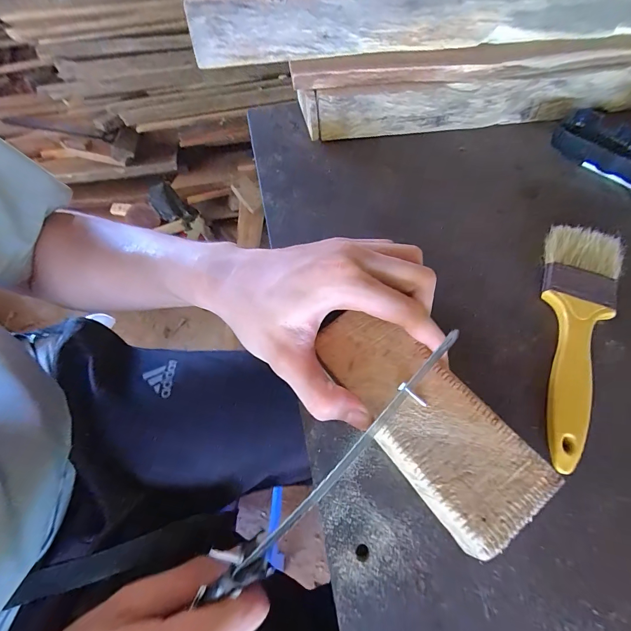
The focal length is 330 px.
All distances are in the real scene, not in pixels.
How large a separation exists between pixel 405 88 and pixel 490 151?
0.339 feet

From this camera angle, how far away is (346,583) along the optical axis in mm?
161

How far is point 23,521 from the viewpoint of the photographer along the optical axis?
0.268m

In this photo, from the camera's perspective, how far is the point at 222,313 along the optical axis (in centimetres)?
21.0

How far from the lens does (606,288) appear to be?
220 millimetres

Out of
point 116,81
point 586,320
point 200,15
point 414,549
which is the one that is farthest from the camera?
point 116,81

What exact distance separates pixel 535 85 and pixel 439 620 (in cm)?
43.2

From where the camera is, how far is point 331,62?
308 millimetres

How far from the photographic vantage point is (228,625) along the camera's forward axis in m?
0.159

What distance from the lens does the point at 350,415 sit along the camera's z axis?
17.0 cm

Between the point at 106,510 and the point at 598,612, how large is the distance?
14.57 inches

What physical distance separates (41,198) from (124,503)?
0.925 feet

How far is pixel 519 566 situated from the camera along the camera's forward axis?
15.8 cm

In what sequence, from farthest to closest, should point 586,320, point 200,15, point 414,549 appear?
1. point 200,15
2. point 586,320
3. point 414,549

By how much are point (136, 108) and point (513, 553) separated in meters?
1.410

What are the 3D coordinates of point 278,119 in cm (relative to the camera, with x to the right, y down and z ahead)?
(-3.9, -21.4, 35.7)

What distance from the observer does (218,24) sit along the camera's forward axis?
0.291 m

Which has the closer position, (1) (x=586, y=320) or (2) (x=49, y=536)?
(1) (x=586, y=320)

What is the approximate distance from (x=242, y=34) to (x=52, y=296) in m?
0.288

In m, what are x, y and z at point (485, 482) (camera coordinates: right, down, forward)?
(0.082, 0.080, 0.152)

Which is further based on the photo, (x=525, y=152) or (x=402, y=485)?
(x=525, y=152)

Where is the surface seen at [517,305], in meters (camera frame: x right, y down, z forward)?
(0.150, -0.007, 0.235)

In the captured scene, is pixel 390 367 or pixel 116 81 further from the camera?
pixel 116 81
